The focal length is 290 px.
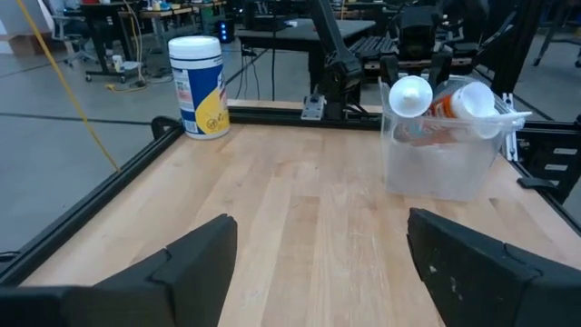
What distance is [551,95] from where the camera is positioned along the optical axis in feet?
10.58

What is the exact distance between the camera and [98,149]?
2.36 m

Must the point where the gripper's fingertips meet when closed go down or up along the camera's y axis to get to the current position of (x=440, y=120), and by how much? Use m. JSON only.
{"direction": "up", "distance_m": 0.083}

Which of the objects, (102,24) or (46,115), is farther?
(102,24)

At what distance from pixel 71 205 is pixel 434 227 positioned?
7.131 ft

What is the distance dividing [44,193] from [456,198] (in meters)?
2.31

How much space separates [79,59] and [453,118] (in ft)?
18.78

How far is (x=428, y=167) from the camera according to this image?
45.7 centimetres

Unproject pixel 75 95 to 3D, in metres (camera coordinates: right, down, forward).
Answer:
(-2.586, -0.842, 3.466)

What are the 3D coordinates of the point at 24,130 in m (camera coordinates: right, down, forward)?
(-2.447, -0.329, 2.648)

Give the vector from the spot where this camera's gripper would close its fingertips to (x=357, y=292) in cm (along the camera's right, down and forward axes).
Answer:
(6.5, 12.8, 23.0)

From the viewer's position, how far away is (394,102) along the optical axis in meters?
0.42

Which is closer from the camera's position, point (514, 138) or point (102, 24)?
point (514, 138)

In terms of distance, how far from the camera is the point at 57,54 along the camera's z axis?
4.87m

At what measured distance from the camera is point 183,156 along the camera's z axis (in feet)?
2.02

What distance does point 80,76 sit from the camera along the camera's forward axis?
412.5 cm

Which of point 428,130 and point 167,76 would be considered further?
point 167,76

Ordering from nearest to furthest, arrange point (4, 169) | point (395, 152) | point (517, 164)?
point (395, 152)
point (517, 164)
point (4, 169)

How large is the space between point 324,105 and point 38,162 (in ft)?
8.00

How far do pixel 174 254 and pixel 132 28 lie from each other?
481.4 centimetres

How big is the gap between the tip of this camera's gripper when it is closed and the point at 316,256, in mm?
296

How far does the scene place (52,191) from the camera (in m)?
1.88

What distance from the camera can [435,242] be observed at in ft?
0.28

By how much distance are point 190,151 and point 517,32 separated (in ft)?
2.32

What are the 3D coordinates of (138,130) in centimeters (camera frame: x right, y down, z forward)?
(-141.7, -33.2, 268.4)

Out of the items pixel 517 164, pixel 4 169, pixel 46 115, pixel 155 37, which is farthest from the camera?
pixel 155 37

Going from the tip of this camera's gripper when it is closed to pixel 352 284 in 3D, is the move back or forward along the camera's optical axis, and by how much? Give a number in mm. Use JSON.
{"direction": "forward", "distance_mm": 240}
